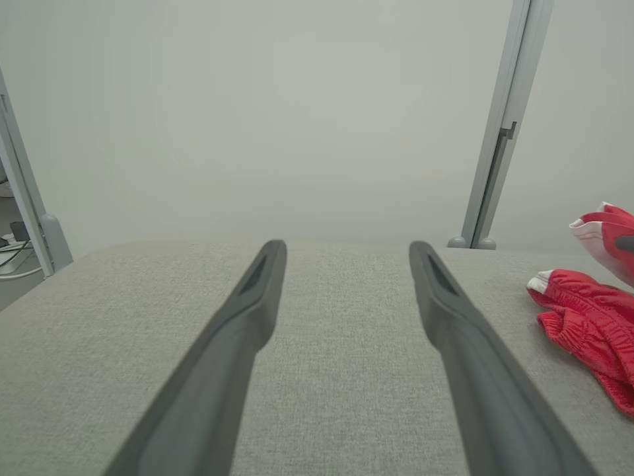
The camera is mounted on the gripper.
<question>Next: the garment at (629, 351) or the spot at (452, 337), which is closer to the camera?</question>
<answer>It looks like the spot at (452, 337) is nearer.</answer>
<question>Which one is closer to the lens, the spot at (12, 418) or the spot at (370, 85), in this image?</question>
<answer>Going with the spot at (12, 418).</answer>
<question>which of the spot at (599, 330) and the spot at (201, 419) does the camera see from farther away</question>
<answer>It's the spot at (599, 330).</answer>
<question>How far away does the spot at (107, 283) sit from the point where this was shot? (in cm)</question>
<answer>Approximately 37 cm.</answer>
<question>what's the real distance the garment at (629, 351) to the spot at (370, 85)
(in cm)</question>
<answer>Around 55 cm, point to point.</answer>
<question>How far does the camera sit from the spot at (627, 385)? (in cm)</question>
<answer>About 20 cm from the camera.</answer>
